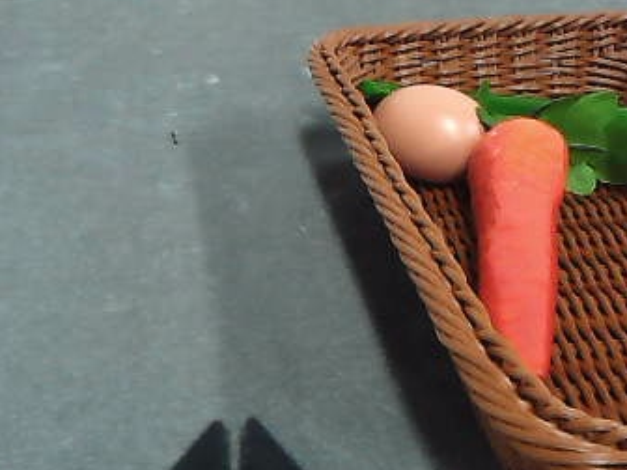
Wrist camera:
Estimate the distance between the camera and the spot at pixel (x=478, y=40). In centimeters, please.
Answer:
45.0
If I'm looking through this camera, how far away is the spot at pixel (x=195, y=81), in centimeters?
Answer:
54.4
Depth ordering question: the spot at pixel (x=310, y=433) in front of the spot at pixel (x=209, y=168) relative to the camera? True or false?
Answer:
true
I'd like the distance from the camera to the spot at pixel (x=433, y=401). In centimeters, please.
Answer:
30.2
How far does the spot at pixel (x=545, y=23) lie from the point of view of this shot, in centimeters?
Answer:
45.0
